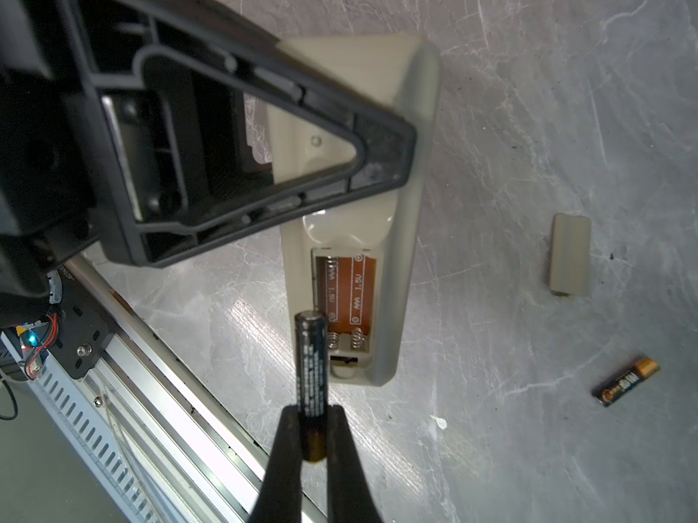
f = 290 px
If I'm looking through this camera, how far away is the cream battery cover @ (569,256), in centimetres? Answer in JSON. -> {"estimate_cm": 23.5}
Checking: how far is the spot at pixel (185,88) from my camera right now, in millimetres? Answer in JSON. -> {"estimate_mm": 70}
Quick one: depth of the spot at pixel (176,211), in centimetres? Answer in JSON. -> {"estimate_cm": 7.7}
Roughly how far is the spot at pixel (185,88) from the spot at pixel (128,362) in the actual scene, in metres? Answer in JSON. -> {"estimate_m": 0.320}
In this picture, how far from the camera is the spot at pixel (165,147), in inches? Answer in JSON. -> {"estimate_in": 2.8}
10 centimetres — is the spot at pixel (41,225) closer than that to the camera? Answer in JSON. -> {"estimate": true}
